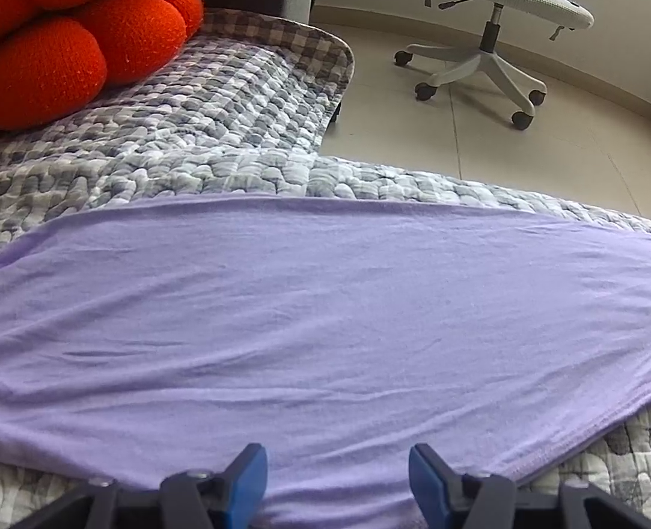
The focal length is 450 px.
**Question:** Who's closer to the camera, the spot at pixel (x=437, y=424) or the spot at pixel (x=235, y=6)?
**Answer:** the spot at pixel (x=437, y=424)

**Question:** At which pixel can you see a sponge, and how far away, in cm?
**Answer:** not in view

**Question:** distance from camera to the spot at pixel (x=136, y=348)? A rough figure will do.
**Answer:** about 18 centimeters

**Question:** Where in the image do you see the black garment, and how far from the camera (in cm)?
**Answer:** not in this picture

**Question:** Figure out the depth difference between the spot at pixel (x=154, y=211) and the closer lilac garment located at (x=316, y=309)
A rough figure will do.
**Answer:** about 4 centimeters

